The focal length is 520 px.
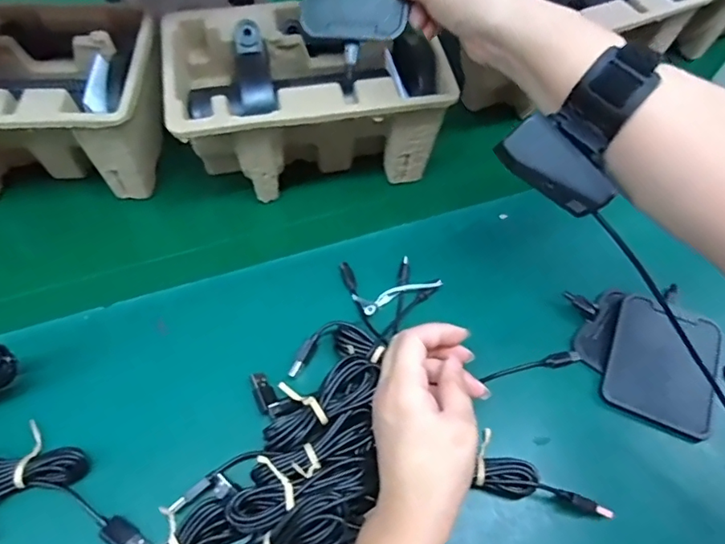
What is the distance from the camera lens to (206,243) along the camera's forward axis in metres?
0.532

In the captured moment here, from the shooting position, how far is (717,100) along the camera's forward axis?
28.6cm

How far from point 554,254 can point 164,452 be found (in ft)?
1.198

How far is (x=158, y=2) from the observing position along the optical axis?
0.494 meters

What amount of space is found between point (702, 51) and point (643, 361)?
0.422 m

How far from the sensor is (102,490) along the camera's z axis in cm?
34.9

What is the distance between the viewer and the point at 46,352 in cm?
37.9

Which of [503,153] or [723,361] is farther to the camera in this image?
[723,361]

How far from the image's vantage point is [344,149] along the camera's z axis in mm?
482

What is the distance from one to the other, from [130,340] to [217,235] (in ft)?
0.515

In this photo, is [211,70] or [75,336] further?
[211,70]

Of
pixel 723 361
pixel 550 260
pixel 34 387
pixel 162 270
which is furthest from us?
pixel 162 270

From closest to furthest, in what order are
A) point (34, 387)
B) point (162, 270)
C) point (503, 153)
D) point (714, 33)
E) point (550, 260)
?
point (503, 153) < point (34, 387) < point (550, 260) < point (162, 270) < point (714, 33)

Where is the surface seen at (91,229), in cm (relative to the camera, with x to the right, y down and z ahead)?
(-26.8, -4.2, 50.6)

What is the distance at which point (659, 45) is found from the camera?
1.757ft

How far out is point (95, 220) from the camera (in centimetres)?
50.6

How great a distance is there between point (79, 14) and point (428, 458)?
464mm

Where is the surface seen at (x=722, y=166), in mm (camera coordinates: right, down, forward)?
(187, -55, 277)

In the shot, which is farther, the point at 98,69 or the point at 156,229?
the point at 156,229

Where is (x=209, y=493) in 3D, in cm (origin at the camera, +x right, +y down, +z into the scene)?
(-10.2, 14.7, 33.9)

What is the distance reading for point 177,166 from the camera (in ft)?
1.620

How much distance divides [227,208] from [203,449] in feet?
0.771

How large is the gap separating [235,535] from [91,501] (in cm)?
10.7
